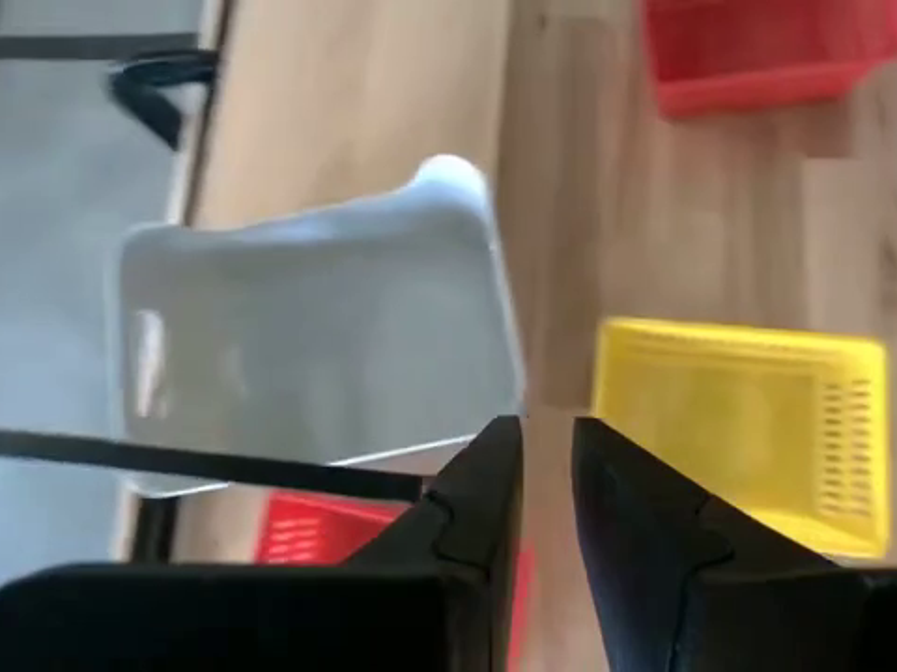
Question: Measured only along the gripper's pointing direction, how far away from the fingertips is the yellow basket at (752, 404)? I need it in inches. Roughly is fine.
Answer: 10

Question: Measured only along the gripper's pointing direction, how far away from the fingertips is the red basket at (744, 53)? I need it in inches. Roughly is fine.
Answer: 15

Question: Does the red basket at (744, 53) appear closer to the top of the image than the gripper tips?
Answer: yep

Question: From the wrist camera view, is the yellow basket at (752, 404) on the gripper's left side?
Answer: nope

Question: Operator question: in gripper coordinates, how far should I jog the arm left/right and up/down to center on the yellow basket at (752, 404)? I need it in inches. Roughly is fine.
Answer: 6 to the right, then 4 down

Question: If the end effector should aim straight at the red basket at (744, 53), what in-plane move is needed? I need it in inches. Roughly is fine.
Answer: 6 to the right, then 4 up

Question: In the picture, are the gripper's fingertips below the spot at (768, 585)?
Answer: nope

